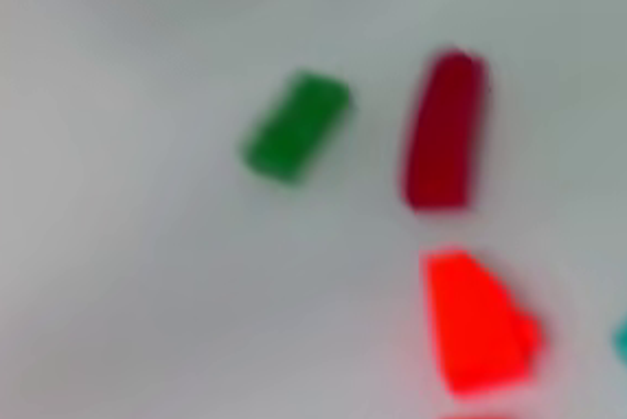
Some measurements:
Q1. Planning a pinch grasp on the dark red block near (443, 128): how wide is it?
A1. Somewhere near 1.8 cm.

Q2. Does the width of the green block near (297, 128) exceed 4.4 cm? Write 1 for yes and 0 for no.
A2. 0

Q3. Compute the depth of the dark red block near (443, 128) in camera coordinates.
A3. Somewhere near 34.4 cm.

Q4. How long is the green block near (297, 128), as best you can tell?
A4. Around 3.3 cm, longest side.

